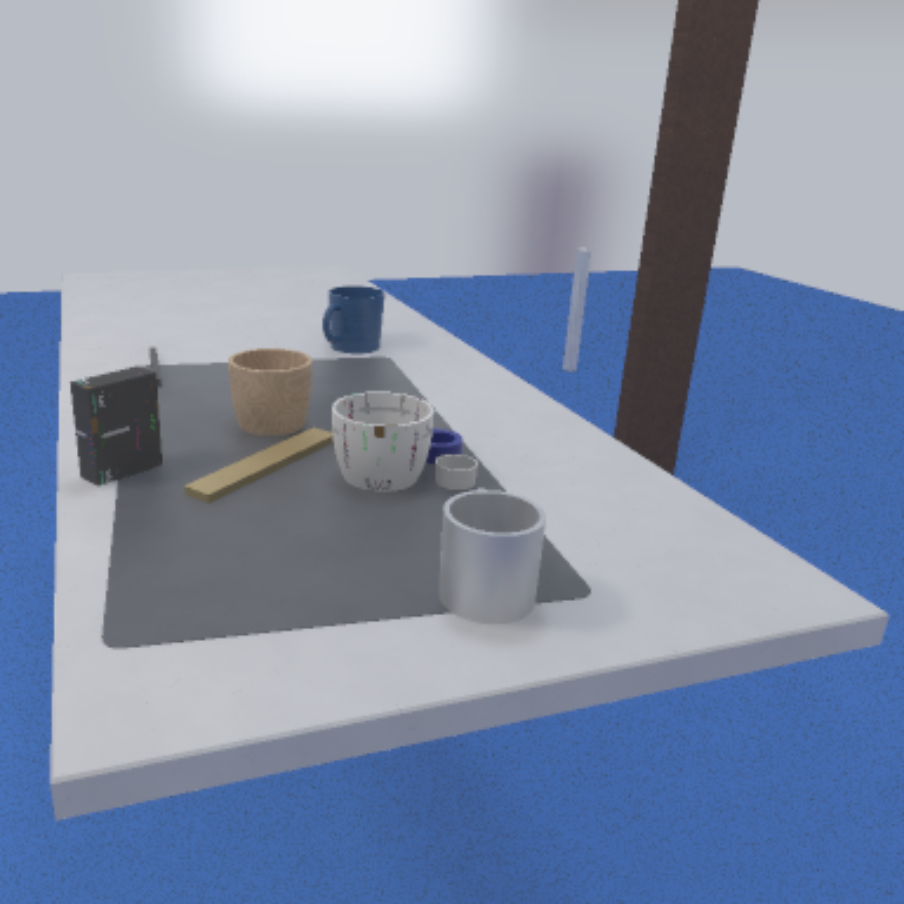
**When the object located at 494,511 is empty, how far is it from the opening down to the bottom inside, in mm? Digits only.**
62

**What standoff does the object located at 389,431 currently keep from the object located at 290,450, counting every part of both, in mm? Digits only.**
44

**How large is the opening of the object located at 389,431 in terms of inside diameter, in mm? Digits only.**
87

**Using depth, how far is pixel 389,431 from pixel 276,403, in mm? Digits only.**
178

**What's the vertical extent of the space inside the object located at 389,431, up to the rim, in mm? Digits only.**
61

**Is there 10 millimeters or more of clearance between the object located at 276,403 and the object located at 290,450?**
yes

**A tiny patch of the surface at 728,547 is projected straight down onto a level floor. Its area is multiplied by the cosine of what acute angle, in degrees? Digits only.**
0

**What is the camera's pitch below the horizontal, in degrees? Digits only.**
22

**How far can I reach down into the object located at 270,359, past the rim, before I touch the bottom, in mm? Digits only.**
65

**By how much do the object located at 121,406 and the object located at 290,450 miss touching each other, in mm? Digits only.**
64

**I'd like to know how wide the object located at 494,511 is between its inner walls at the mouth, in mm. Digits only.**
62

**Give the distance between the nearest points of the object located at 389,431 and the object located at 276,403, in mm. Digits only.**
85

